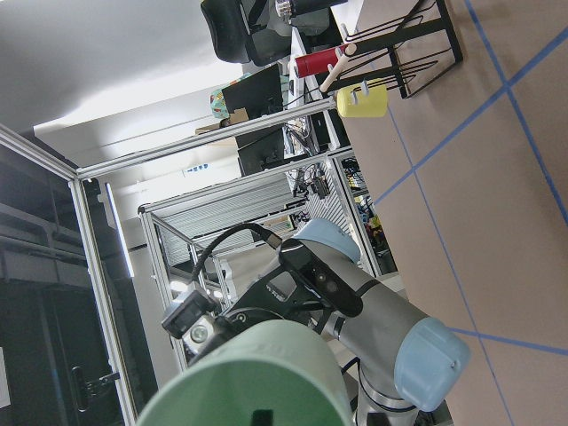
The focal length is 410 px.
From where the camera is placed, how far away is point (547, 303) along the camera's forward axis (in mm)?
642

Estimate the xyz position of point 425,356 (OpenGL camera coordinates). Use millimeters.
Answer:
(124, -127, -358)

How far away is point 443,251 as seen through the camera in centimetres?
95.6

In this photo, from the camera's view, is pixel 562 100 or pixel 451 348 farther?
pixel 562 100

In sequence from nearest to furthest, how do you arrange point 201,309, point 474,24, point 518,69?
point 201,309, point 518,69, point 474,24

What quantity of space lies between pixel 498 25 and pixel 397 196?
0.621 m

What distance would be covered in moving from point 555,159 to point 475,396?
0.745m

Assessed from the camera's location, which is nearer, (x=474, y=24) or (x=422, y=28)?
(x=474, y=24)

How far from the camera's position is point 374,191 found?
1311 millimetres

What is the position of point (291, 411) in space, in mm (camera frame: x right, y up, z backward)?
(4, -100, -205)

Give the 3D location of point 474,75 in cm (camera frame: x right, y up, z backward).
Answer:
(29.9, 21.4, -64.4)

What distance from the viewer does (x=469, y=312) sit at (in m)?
0.923

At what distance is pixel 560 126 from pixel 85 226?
4.072 feet

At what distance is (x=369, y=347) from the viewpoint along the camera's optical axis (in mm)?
390

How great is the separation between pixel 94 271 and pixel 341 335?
1053mm

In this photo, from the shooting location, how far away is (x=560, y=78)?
1.600 feet

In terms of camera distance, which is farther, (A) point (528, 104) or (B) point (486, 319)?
(B) point (486, 319)

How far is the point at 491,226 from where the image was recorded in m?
0.731

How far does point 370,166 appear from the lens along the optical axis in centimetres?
128.4

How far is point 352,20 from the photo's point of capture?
1227mm

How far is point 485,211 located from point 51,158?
1.181 meters

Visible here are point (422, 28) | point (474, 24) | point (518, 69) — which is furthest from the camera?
point (422, 28)

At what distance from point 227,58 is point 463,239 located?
2.001 meters
